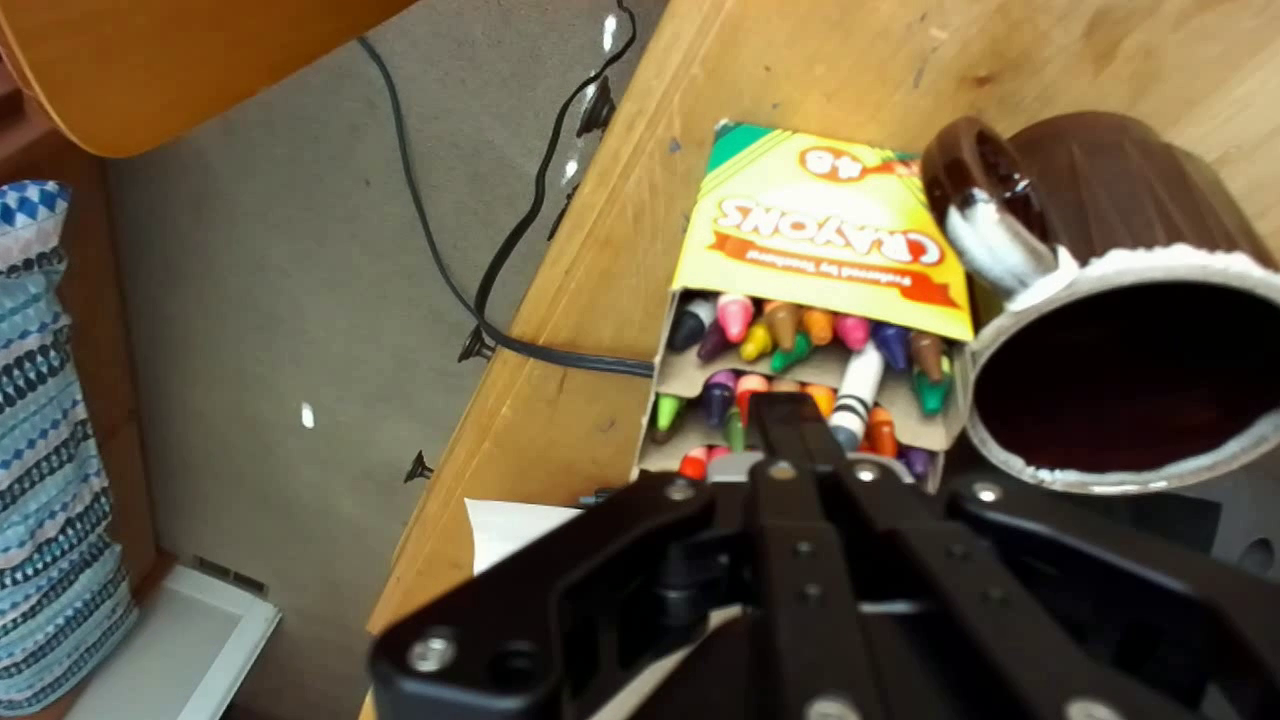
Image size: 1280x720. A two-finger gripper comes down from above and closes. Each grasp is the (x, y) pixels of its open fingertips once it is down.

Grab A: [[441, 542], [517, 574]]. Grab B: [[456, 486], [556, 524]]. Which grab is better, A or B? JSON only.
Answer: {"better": "B", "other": "misses"}

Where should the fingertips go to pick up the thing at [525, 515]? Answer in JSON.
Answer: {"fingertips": [[443, 479], [570, 528]]}

